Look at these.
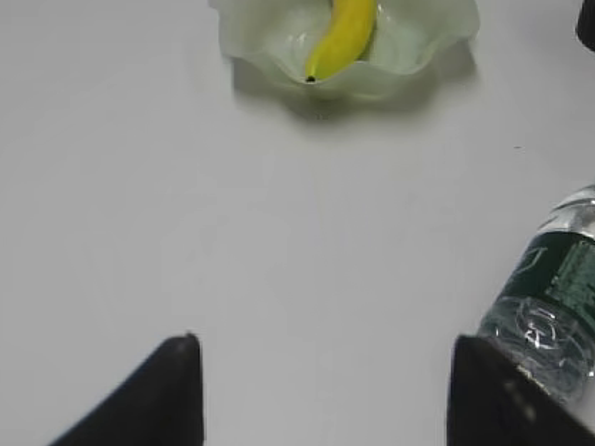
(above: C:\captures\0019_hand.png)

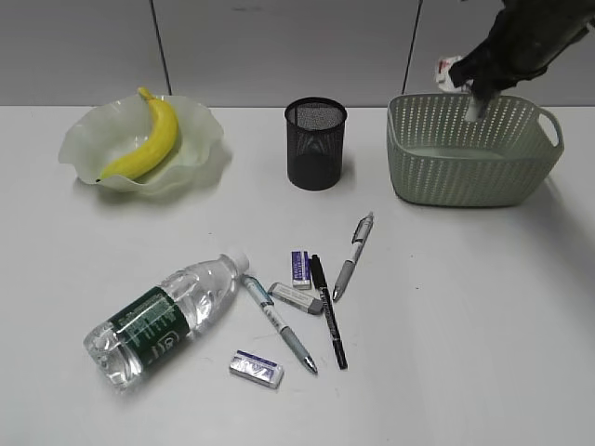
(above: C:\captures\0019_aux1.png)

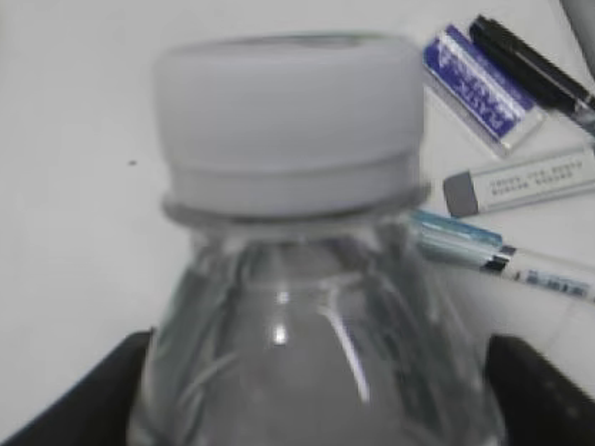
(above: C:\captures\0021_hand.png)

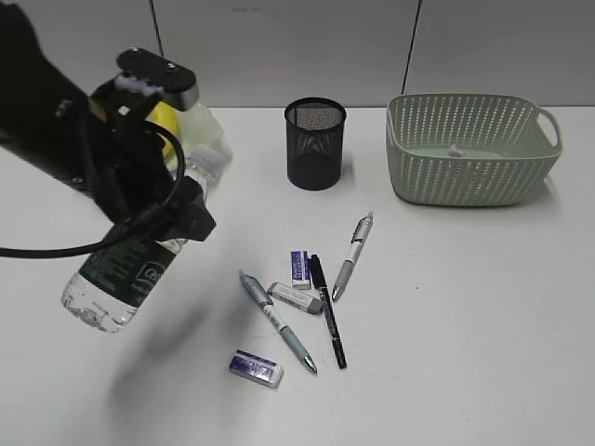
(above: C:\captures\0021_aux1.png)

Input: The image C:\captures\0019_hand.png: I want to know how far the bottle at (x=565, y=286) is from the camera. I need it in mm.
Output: The range from the camera to the bottle at (x=565, y=286) is 362 millimeters.
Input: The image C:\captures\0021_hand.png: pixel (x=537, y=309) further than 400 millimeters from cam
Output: No
